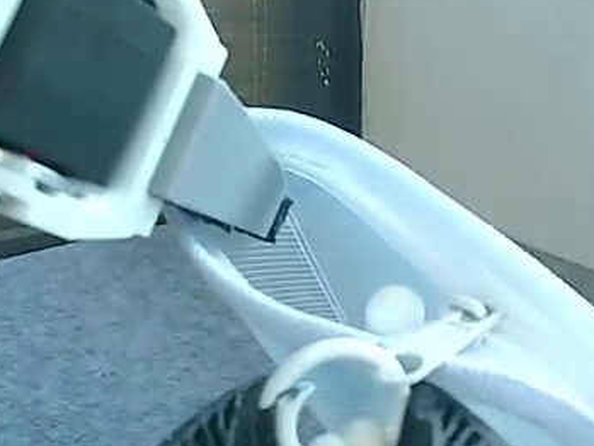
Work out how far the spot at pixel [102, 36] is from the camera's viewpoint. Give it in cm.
Somewhere near 12 centimetres.
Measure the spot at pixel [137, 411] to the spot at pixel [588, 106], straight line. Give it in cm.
Best guess: 38 centimetres.
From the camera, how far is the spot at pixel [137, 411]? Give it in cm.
Maybe 39 centimetres.
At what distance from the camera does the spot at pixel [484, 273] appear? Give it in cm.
14 centimetres or so.
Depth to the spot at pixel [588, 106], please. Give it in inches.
About 21 inches from the camera.
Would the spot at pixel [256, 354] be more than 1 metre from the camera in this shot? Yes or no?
no
